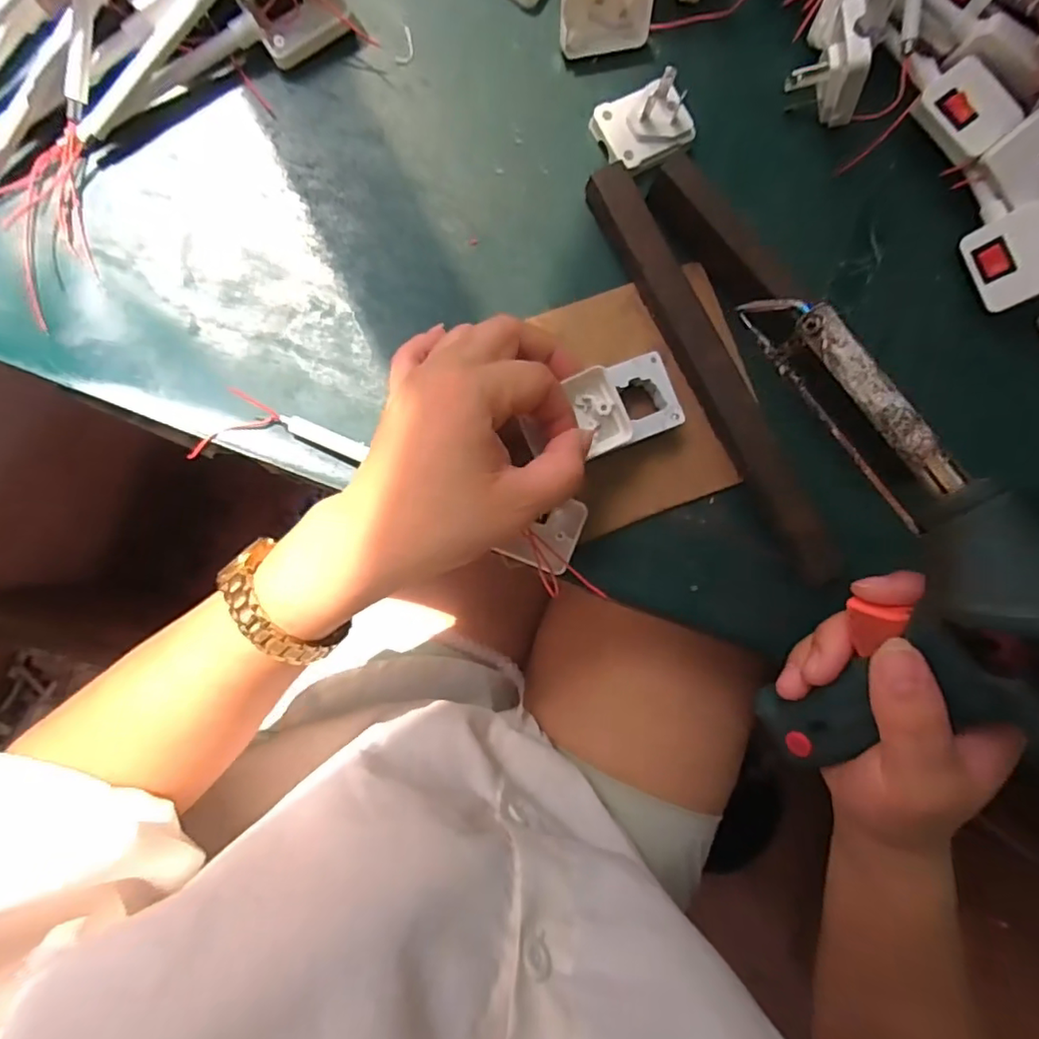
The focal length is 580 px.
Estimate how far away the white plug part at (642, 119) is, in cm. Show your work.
Endpoints: (597, 144), (684, 96)
Actual size ≈ 5.1 cm
Size in the image = √((684 − 597)² + (144 − 96)²) = 99 px
Depth = focal length × actual size ÷ size in the image = 580 × 5.1 ÷ 99 = 29.9 cm
